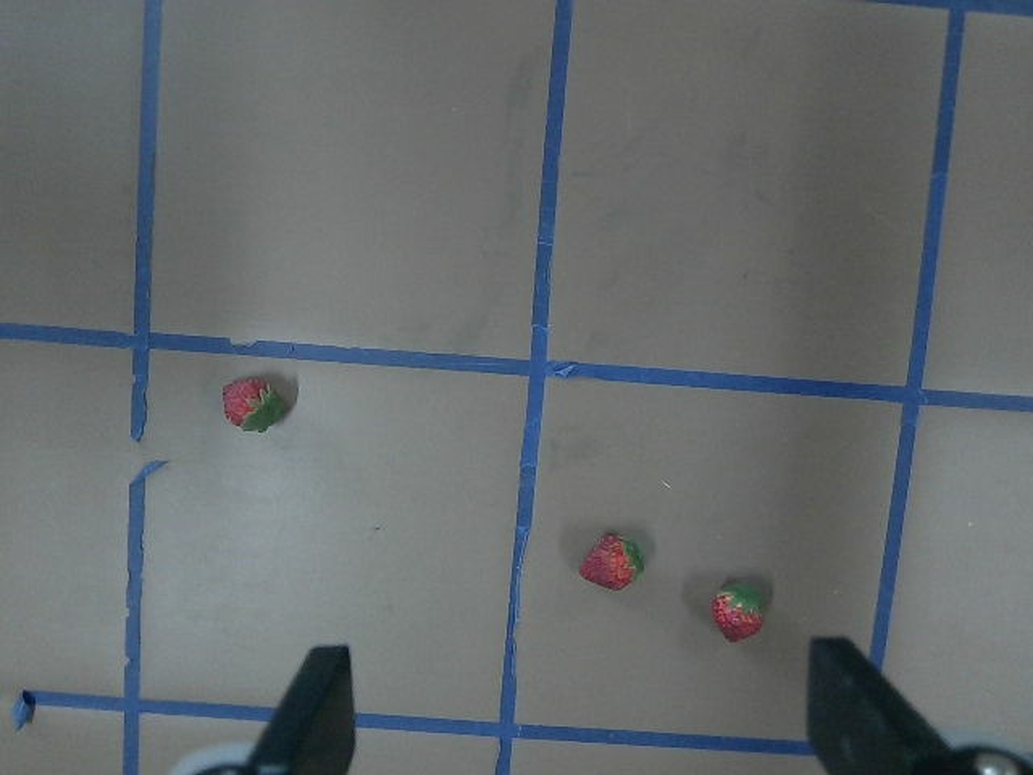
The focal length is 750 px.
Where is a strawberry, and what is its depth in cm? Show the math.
Position in the image: (610, 565)
Edges: (590, 551), (638, 575)
Size in the image = √((638 − 590)² + (575 − 551)²) = 54 px
Actual size ≈ 3.2 cm
Depth = focal length × actual size / size in the image = 750 × 3.2 / 54 = 44.4 cm
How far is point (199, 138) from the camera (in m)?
0.45
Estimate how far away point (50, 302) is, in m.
0.46
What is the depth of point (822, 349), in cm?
46.6
